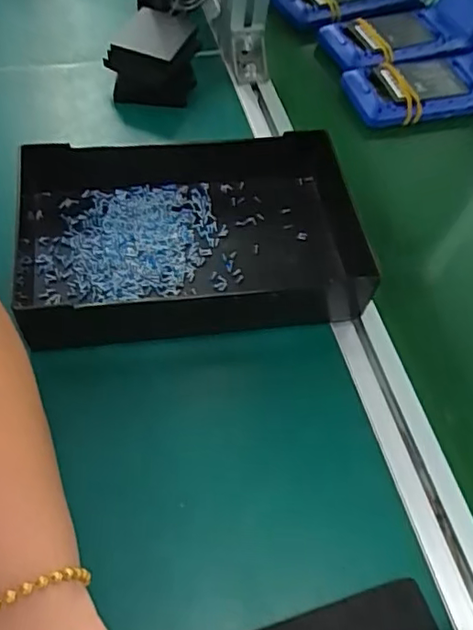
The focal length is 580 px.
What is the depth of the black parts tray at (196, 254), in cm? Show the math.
Endpoints: (12, 279), (375, 260)
True size ≈ 28.7 cm
Size in the image = √((375 − 12)² + (279 − 260)²) = 363 px
Depth = focal length × true size / size in the image = 580 × 28.7 / 363 = 45.9 cm
